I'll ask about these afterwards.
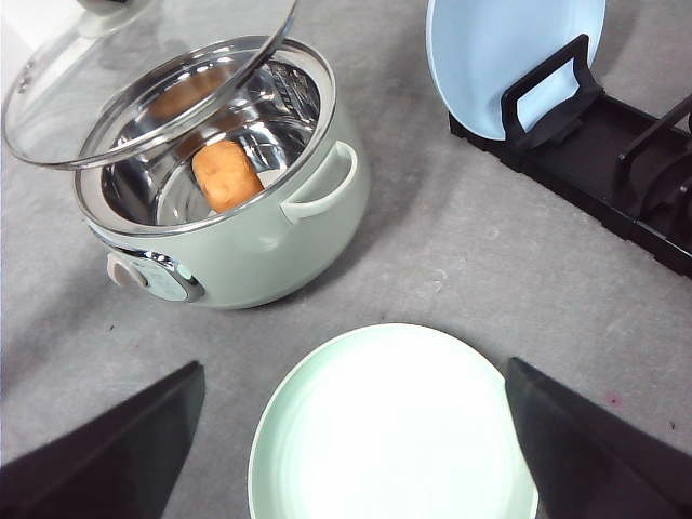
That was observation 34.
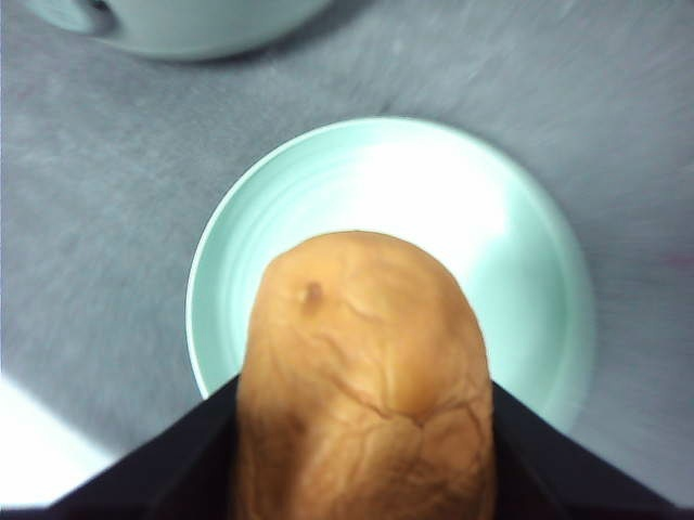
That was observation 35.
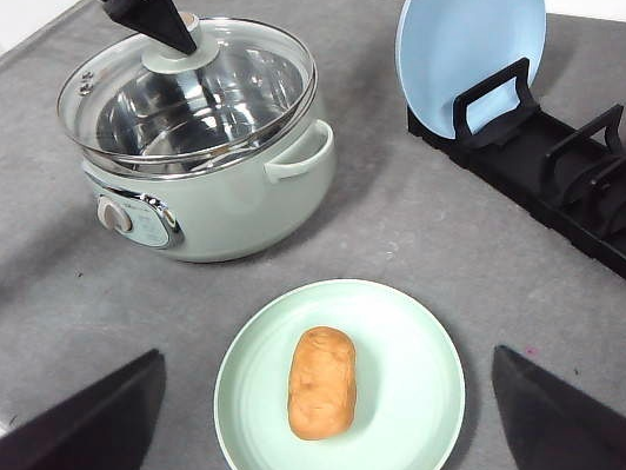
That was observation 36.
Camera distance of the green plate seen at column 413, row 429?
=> 16 in
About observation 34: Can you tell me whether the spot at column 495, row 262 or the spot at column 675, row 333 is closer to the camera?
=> the spot at column 675, row 333
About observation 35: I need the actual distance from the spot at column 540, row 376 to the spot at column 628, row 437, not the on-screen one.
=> 2 in
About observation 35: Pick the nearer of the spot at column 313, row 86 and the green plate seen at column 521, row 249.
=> the green plate seen at column 521, row 249
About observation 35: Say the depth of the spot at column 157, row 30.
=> 10 in
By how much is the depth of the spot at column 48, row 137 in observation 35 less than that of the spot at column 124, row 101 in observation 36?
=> 9 in
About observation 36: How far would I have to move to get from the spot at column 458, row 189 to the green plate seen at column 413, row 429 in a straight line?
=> 11 in
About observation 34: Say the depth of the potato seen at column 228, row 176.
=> 17 in
